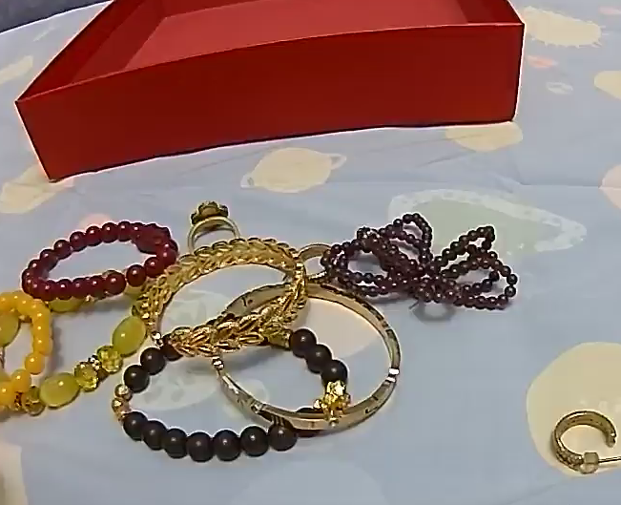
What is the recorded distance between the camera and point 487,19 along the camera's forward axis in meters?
0.31

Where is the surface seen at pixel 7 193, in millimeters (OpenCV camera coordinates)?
(-169, -39, 297)

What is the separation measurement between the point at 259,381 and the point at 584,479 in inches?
3.87

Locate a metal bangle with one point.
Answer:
[369,367]

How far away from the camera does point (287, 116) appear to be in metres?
0.27

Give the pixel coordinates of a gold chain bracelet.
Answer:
[226,282]

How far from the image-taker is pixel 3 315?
0.22m

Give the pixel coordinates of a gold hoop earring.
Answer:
(579, 438)

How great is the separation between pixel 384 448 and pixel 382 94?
16.4 cm

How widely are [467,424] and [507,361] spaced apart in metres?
0.03

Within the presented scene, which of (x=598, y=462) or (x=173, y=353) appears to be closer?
(x=598, y=462)

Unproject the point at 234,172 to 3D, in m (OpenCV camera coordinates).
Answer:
(-0.035, -0.036, 0.263)

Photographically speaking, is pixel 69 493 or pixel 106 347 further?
pixel 106 347

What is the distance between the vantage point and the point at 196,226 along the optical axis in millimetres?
231

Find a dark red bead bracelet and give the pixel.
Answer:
(82,273)

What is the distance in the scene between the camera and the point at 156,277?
0.696 ft

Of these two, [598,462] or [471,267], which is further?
[471,267]

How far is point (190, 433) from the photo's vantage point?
0.545 feet

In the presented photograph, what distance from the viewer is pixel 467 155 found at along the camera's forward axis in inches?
9.74

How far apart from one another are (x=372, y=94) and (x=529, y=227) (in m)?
0.10

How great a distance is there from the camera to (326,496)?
0.14 meters

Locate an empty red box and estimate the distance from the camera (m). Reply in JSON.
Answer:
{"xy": [293, 90], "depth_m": 0.260}
